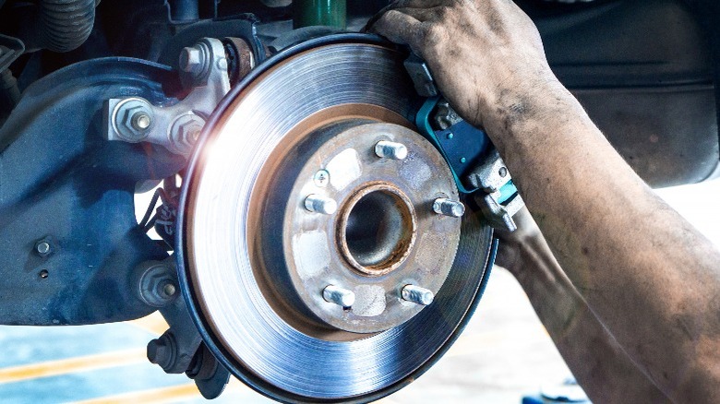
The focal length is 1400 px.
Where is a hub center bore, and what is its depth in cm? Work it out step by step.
Position in the image: (377, 229)
Endpoints: (368, 275), (386, 183)
Span in the image = √((386 - 368)² + (275 - 183)²) = 94 px
Actual span ≈ 7.4 cm
Distance = focal length × actual span / span in the image = 1400 × 7.4 / 94 = 110.2 cm
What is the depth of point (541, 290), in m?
1.332
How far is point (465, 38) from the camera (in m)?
1.096
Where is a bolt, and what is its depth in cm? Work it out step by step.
Position in the image: (133, 119)
Endpoints: (132, 142), (135, 98)
Span in the image = √((135 - 132)² + (142 - 98)²) = 44 px
Actual span ≈ 3.5 cm
Distance = focal length × actual span / span in the image = 1400 × 3.5 / 44 = 111.4 cm
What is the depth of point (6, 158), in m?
1.143
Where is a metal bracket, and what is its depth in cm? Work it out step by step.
Position in the image: (186, 347)
Endpoints: (151, 264), (210, 398)
Span in the image = √((210 - 151)² + (398 - 264)²) = 146 px
Actual span ≈ 12.7 cm
Distance = focal length × actual span / span in the image = 1400 × 12.7 / 146 = 121.8 cm
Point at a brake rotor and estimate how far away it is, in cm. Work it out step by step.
Position in the image: (325, 228)
Endpoints: (308, 42), (342, 399)
Span in the image = √((342 - 308)² + (399 - 42)²) = 359 px
Actual span ≈ 27.8 cm
Distance = focal length × actual span / span in the image = 1400 × 27.8 / 359 = 108.4 cm
